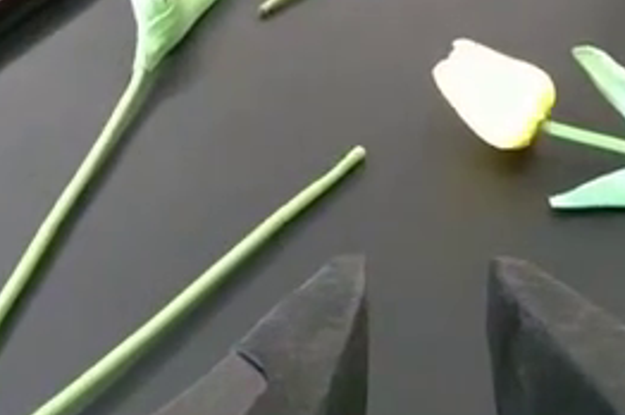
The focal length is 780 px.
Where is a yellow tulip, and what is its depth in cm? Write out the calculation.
Pixel: (494, 87)
Opposite edges: (435, 67), (544, 121)
Size in the image = √((544 − 435)² + (121 − 67)²) = 122 px
Physical size ≈ 4.5 cm
Depth = focal length × physical size / size in the image = 780 × 4.5 / 122 = 28.8 cm
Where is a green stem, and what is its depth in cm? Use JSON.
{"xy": [87, 385], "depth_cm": 21.6}
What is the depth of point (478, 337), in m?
0.227
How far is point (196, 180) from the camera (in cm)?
28.4
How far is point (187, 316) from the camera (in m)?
0.236
